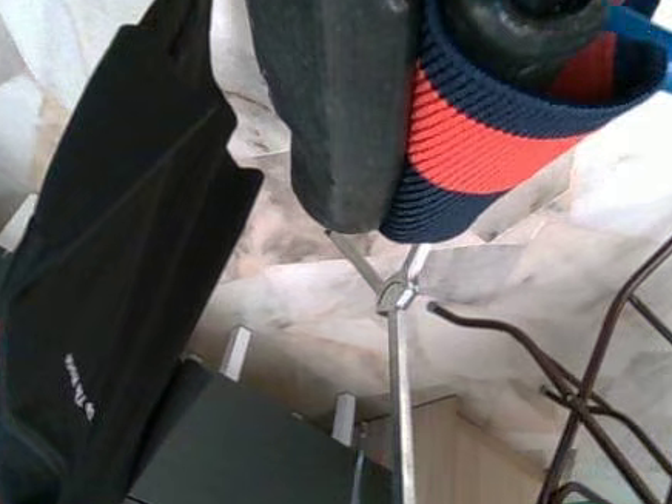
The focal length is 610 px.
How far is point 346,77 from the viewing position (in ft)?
0.29

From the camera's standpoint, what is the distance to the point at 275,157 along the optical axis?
1138 mm

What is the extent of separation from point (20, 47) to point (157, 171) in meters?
0.66

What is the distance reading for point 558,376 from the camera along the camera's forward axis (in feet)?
3.71

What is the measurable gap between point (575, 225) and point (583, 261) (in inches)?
4.04

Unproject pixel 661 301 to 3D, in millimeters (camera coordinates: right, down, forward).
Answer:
(686, 103, 1271)

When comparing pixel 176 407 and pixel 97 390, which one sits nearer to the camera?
pixel 97 390

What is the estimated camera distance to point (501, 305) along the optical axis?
1.36m

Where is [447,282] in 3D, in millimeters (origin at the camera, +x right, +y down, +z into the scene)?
(241, 65, 1324)

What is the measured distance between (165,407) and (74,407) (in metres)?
0.26

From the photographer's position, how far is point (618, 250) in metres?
1.19

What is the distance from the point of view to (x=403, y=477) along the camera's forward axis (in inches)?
34.08

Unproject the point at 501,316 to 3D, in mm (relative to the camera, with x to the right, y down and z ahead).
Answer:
(375, 145, 1382)

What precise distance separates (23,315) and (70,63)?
0.74 meters

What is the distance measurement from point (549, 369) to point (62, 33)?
103.5cm

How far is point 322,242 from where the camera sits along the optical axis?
1281mm

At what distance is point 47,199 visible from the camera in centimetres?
46.6

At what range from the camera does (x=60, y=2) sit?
38.73 inches

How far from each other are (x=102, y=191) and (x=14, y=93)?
2.500 ft
